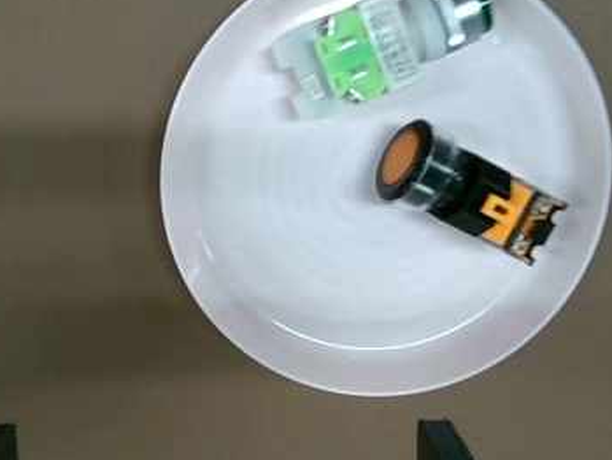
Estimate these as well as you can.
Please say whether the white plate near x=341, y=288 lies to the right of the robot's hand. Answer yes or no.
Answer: Yes.
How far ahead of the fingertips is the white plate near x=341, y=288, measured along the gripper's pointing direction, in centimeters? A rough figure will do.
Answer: Approximately 13 cm.
